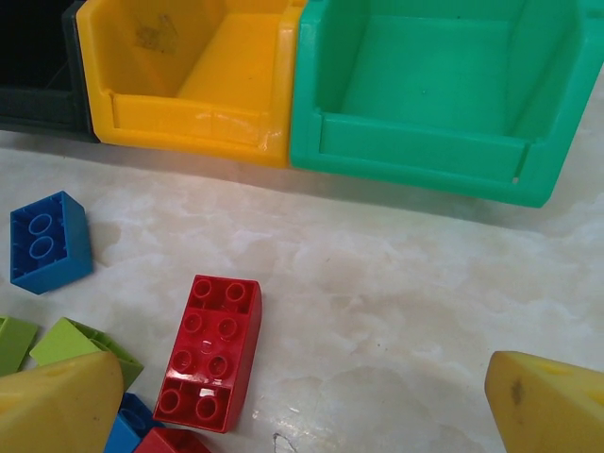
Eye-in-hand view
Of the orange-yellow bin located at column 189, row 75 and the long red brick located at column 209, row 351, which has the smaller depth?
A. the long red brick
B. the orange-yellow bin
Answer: A. the long red brick
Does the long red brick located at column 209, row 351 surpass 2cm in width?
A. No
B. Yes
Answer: B. Yes
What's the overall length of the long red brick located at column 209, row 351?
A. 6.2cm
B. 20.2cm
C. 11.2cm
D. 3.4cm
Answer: A. 6.2cm
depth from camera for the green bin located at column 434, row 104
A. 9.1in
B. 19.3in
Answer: A. 9.1in
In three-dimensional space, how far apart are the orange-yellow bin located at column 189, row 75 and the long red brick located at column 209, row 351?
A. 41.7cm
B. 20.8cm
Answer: B. 20.8cm
